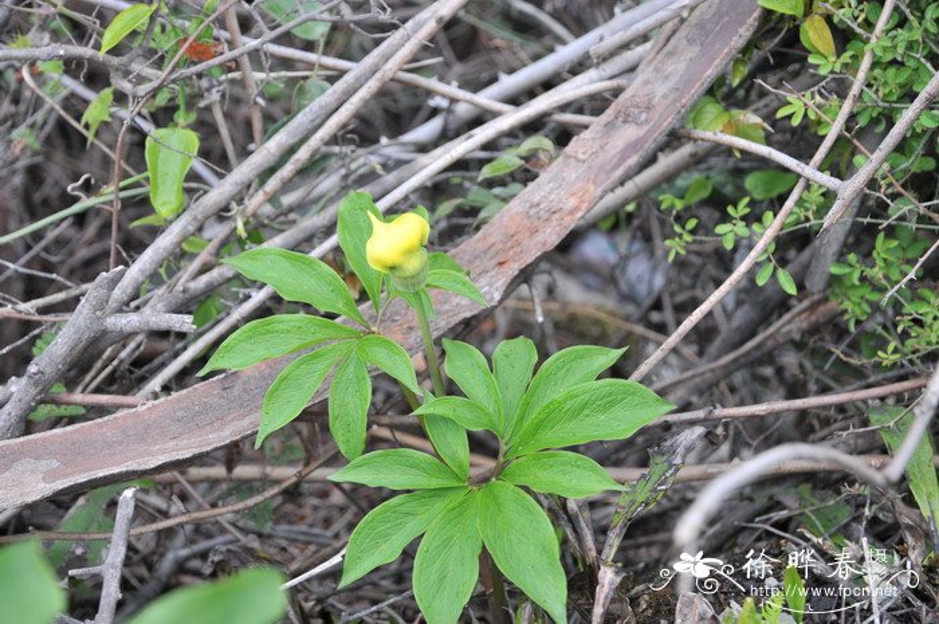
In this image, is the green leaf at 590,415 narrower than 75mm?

yes

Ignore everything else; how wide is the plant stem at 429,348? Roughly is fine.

7mm

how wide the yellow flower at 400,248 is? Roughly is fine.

47mm

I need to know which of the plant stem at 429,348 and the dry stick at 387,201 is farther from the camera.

the dry stick

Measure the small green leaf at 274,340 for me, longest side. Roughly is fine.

115mm

